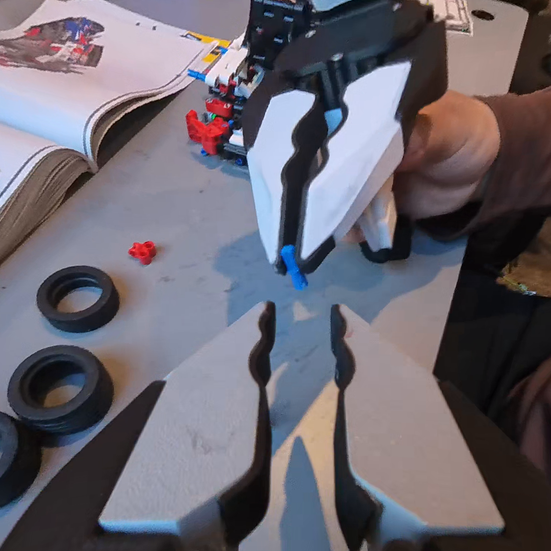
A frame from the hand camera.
[INFO] point x=215, y=193-point x=427, y=92 closer to camera: Point x=427, y=92.
[INFO] camera proximity point x=176, y=40 vs point x=253, y=337: Point x=253, y=337.
[INFO] point x=161, y=129 distance to camera: 38.1 centimetres.
[INFO] distance point x=161, y=129 to point x=176, y=40: 17.1 centimetres.
